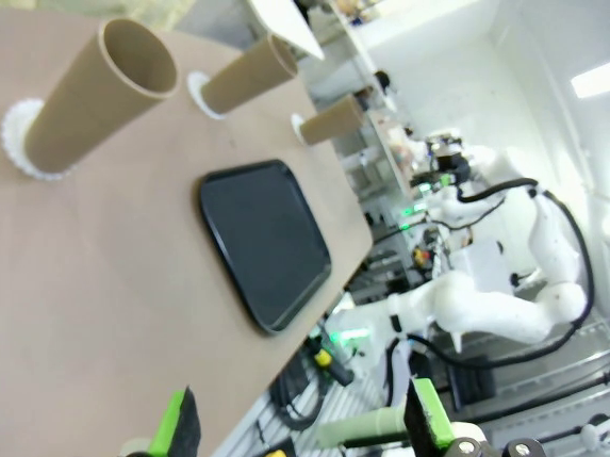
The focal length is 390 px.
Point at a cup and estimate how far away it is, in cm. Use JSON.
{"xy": [95, 114], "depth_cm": 27.6}
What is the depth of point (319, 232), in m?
0.820
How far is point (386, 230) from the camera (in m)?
2.543
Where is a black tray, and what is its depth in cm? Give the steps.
Location: (259, 217)
Edge pixels: (235, 169), (301, 307)
Apparent size = √((301 - 235)² + (307 - 169)²) = 153 px
Physical size ≈ 26.2 cm
Depth = focal length × physical size / apparent size = 390 × 26.2 / 153 = 66.8 cm
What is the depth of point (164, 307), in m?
0.424
